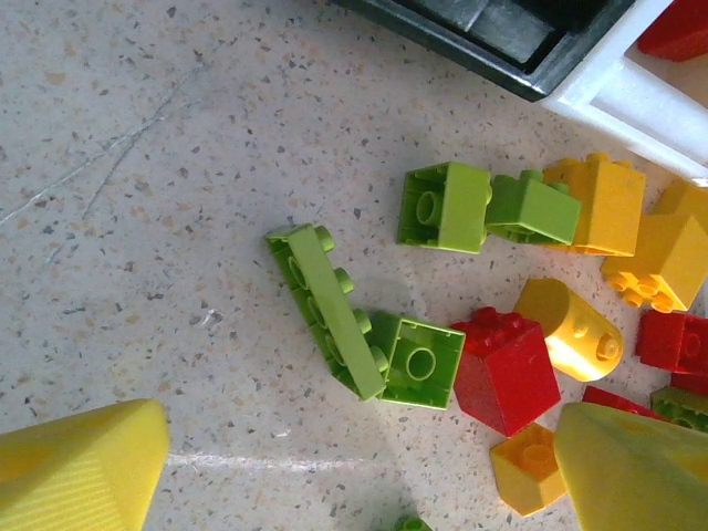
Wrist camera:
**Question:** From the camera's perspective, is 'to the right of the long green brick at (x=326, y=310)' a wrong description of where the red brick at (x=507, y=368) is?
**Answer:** No.

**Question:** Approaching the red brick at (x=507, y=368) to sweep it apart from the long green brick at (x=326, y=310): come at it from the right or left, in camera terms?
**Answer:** Left.

